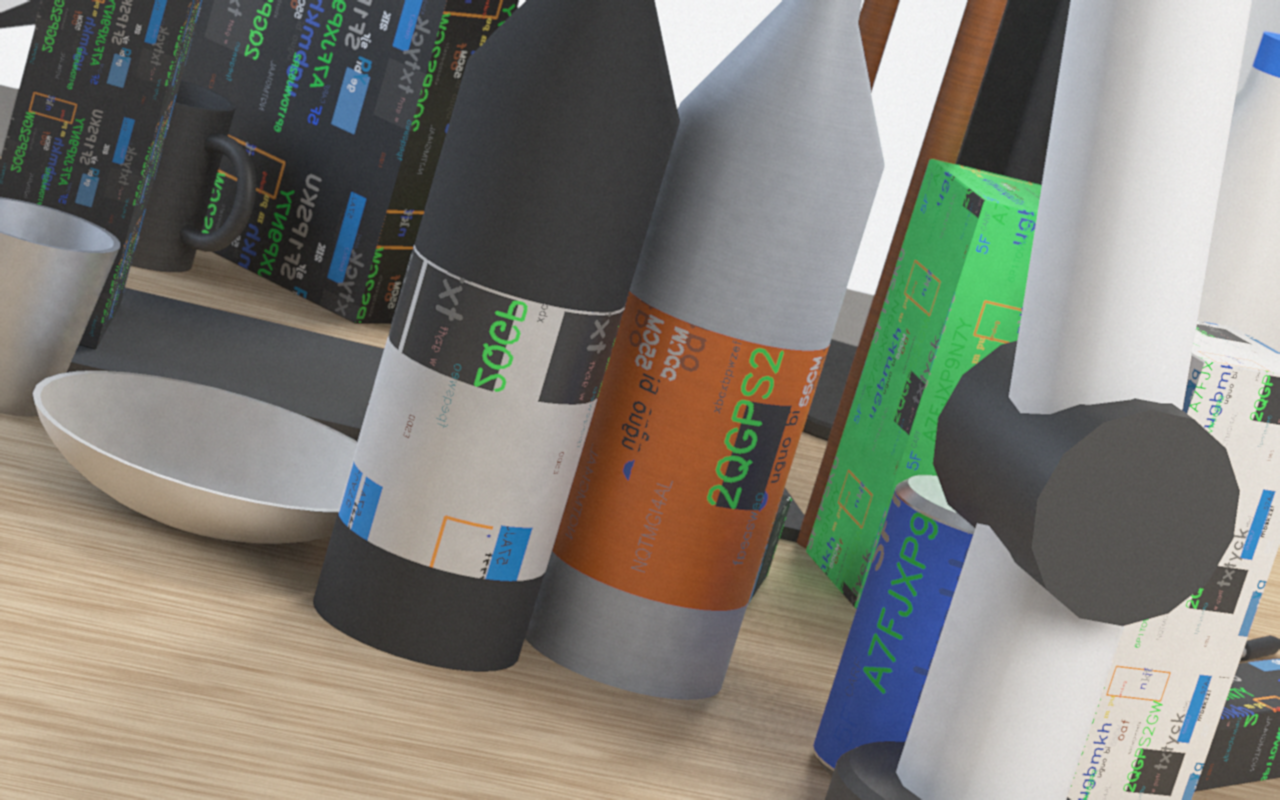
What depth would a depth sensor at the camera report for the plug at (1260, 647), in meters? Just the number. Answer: 2.0
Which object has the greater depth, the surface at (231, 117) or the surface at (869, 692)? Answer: surface at (231, 117)
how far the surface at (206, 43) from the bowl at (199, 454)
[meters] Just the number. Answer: 0.5
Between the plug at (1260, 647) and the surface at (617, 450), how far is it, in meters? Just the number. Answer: 0.5
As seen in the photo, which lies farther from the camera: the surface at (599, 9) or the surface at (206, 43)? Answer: surface at (206, 43)
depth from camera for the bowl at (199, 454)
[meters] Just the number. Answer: 1.8
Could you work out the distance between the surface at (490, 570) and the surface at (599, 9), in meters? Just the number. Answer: 0.2
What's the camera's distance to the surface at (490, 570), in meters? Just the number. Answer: 1.6
